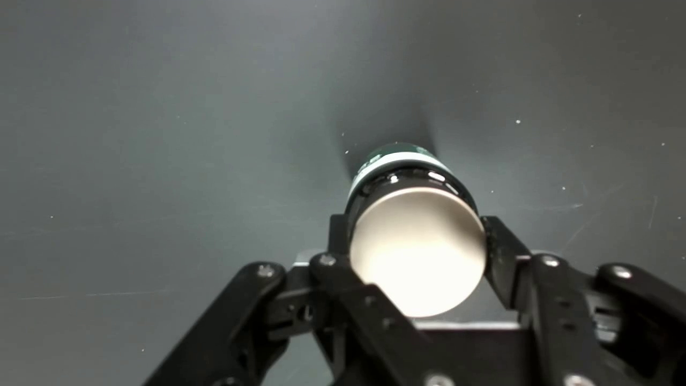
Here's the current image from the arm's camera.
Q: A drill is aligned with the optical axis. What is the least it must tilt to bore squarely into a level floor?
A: ~16 degrees.
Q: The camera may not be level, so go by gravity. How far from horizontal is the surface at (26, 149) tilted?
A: ~0 degrees.
